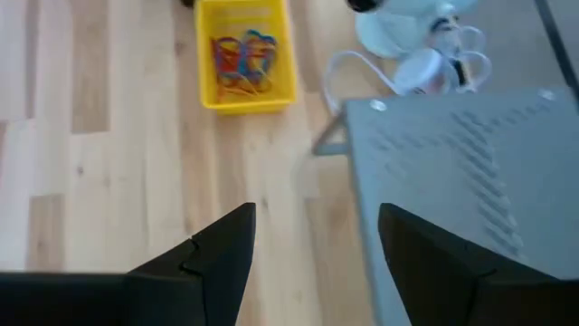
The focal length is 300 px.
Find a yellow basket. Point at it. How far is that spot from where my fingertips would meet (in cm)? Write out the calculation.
Where the fingertips would meet: at (318, 214), depth ≈ 10.9 cm
Yellow basket: at (226, 17), depth ≈ 40.1 cm
Ahead = object depth - fingertip depth = 40.1 - 10.9 = 29.2 cm
Right of the fingertips ≈ -9.8 cm
Down from the fingertips ≈ -21.9 cm
Straight-line distance = sqrt(ahead^2 + right^2 + down^2) = sqrt(29.2^2 + (-9.8)^2 + (-21.9)^2) = 37.8 cm
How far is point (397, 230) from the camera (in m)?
0.090
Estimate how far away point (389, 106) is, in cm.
26.2
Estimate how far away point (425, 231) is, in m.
0.080
